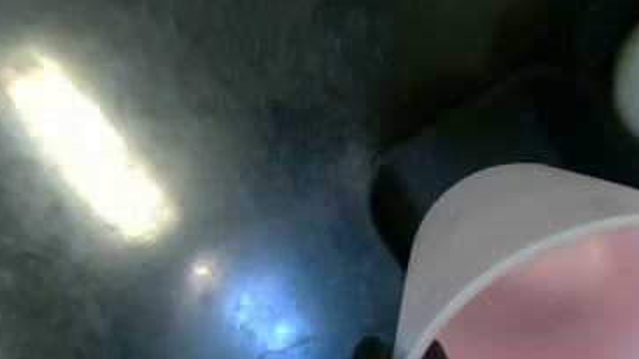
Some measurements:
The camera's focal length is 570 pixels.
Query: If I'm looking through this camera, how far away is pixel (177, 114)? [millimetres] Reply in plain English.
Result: The camera is separated from pixel (177, 114) by 225 millimetres.
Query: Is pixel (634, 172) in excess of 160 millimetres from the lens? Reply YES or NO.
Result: YES
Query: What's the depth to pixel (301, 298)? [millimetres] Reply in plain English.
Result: Pixel (301, 298) lies at roughly 243 millimetres from the camera.
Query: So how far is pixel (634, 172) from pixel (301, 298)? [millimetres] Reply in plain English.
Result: Going straight from pixel (634, 172) to pixel (301, 298) covers 157 millimetres.
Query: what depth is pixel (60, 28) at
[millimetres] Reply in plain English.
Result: Measured from the camera, pixel (60, 28) is 216 millimetres away.
